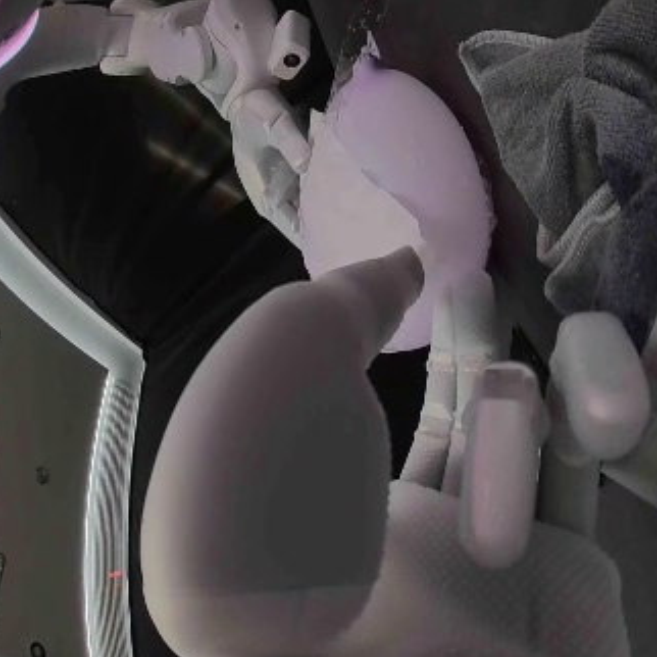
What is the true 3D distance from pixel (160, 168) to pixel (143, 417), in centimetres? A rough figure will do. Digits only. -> 91
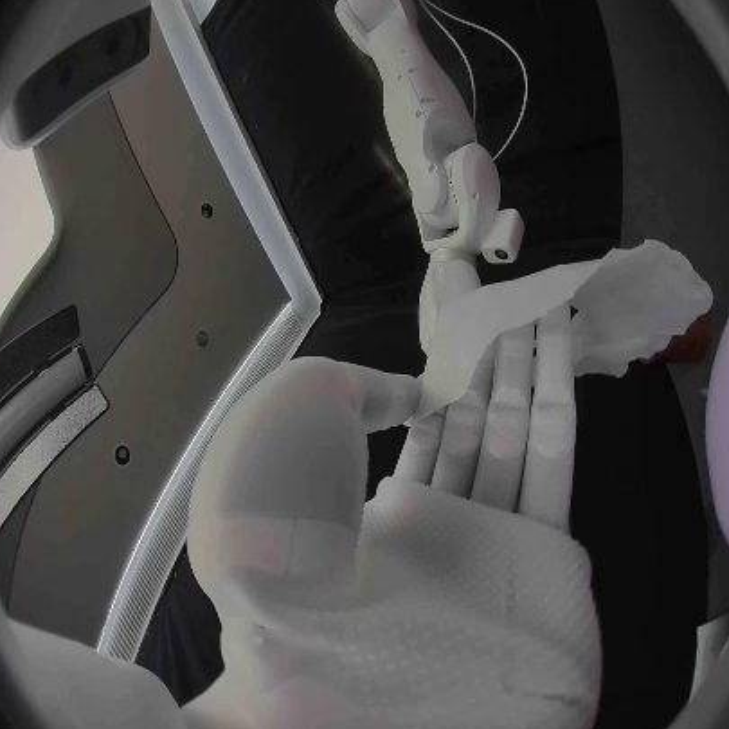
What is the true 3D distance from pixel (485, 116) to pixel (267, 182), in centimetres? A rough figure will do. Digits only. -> 115
